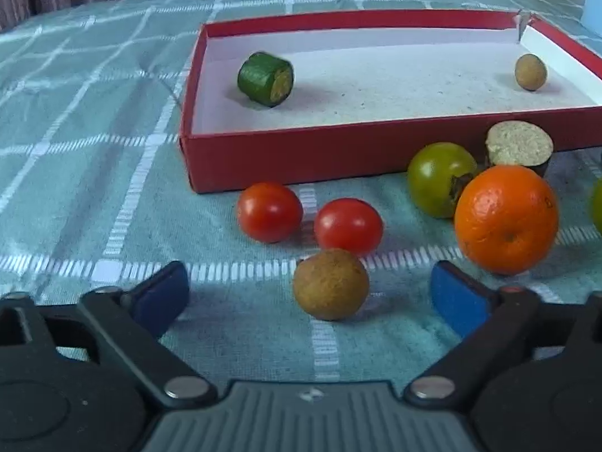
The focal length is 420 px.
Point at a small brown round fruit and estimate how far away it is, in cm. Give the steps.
Position in the image: (330, 285)
Endpoints: (297, 302), (364, 269)
Apparent size = √((364 − 297)² + (302 − 269)²) = 75 px
Real size ≈ 2.6 cm
Distance = focal length × real size / apparent size = 420 × 2.6 / 75 = 14.6 cm
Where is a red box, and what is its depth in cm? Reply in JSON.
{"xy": [386, 83], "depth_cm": 30.1}
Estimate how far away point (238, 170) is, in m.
0.20
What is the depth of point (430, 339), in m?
0.14
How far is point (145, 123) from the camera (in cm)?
26.4
